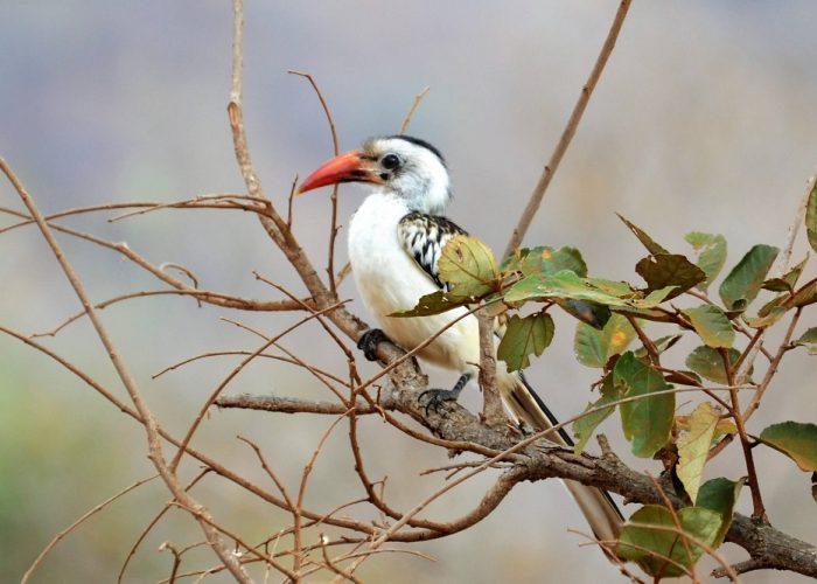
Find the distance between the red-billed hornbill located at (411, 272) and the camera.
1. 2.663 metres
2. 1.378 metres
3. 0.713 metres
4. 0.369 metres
2
